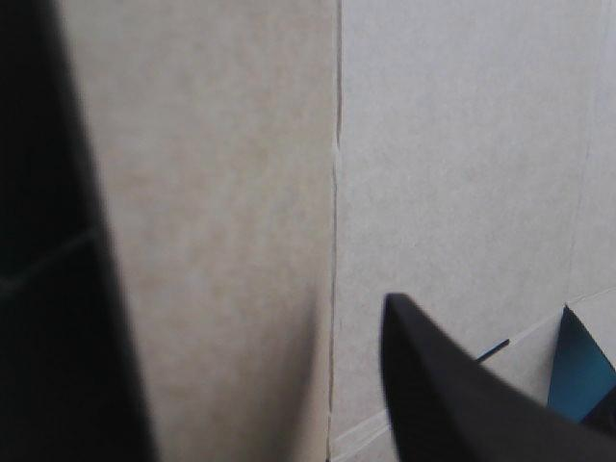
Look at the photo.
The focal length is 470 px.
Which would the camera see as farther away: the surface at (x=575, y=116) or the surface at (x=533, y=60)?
The surface at (x=575, y=116)

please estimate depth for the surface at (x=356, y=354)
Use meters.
Approximately 0.174 m

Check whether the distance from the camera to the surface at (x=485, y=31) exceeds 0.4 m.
No

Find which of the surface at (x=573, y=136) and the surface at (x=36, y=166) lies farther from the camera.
The surface at (x=573, y=136)

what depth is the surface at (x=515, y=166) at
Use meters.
Approximately 0.214 m

